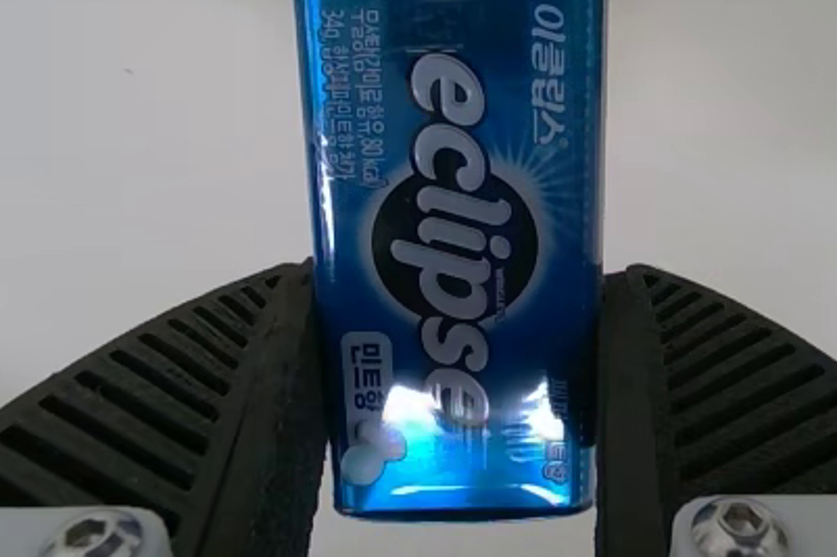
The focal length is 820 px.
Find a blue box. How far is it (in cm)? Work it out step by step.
Location: (449, 74)
Opposite edges: (314, 239), (600, 239)
Apparent size = 600 − 314 = 286 px
Physical size ≈ 3.6 cm
Distance from the camera = focal length × physical size ÷ apparent size = 820 × 3.6 ÷ 286 = 10.3 cm
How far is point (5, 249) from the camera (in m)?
0.24
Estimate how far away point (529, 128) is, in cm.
9.9
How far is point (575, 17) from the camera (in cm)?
9.7
